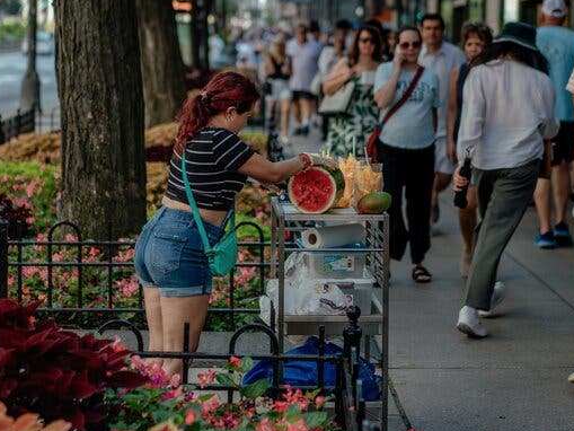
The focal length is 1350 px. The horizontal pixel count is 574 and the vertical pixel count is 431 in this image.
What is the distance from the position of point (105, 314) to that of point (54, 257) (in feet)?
3.67

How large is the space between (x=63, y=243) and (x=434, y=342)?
228 centimetres

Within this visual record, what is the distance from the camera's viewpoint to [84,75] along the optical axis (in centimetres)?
940

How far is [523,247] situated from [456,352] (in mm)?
4152

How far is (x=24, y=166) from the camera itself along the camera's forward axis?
11.8 m

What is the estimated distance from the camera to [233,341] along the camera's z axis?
523 centimetres

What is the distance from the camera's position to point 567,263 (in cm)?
1097

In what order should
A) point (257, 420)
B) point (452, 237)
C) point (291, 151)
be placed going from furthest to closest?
point (291, 151), point (452, 237), point (257, 420)

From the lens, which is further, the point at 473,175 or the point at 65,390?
the point at 473,175

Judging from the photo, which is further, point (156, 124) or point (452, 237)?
point (156, 124)

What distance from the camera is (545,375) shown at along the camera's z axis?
285 inches

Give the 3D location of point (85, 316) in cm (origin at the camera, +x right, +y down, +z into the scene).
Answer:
(-119, 59, 793)

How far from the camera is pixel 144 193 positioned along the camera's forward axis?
9539 millimetres

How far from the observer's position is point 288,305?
5902mm

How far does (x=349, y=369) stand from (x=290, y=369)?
2.64 feet

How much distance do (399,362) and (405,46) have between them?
3110 mm

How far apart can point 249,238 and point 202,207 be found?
3792mm

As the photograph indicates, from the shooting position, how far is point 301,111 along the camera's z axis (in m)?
24.0

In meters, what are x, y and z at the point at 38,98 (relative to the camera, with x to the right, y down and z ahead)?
(-5.12, -2.41, 27.83)

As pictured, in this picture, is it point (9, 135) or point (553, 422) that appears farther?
point (9, 135)

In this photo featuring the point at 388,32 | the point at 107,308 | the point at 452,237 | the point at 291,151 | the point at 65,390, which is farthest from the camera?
the point at 291,151

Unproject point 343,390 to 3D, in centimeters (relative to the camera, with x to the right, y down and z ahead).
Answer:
(19, 59, 458)

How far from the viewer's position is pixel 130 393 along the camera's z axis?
4.37 m
